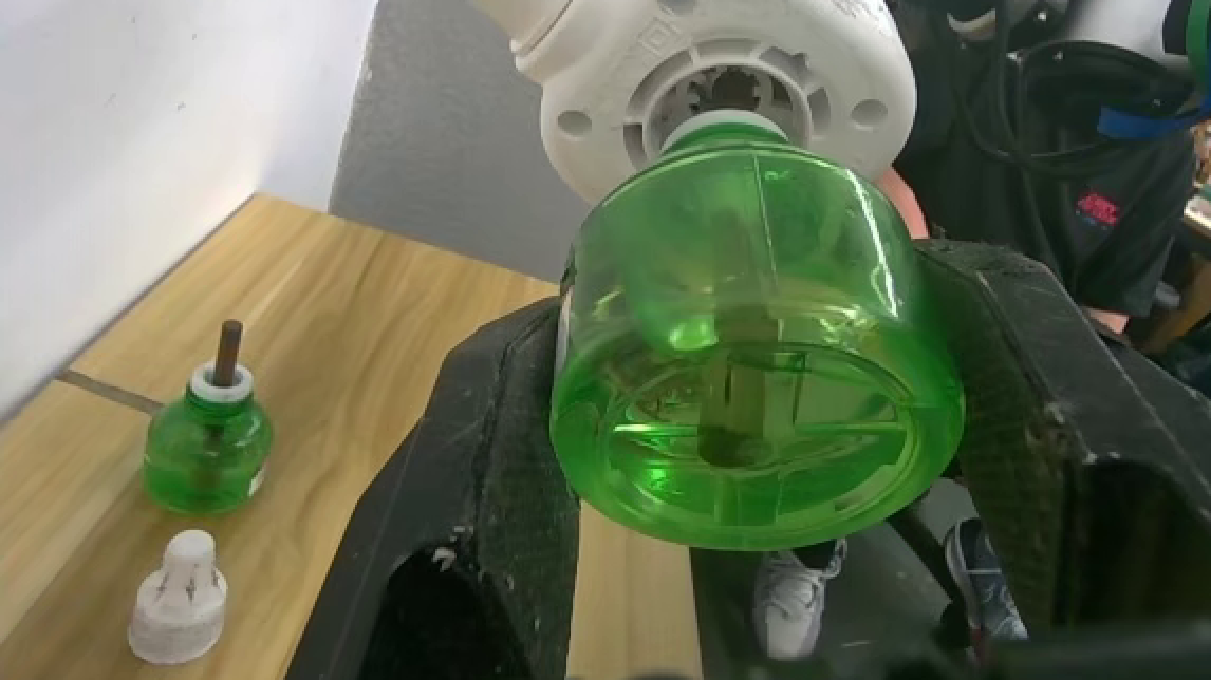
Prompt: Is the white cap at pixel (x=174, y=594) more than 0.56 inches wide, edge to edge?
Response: Yes

